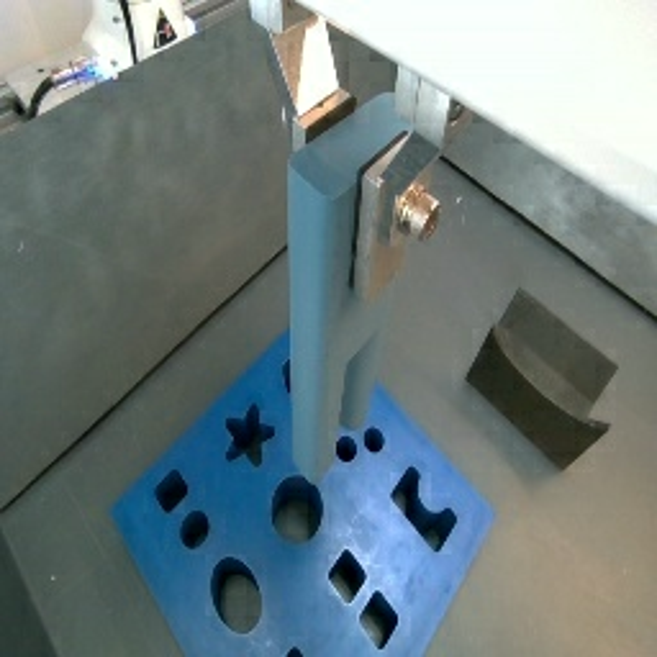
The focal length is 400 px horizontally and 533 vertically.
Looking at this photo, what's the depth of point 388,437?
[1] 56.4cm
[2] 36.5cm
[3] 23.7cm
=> 2
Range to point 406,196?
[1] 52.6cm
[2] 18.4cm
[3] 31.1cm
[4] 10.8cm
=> 4
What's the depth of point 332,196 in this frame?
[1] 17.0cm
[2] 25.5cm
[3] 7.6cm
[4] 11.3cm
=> 4
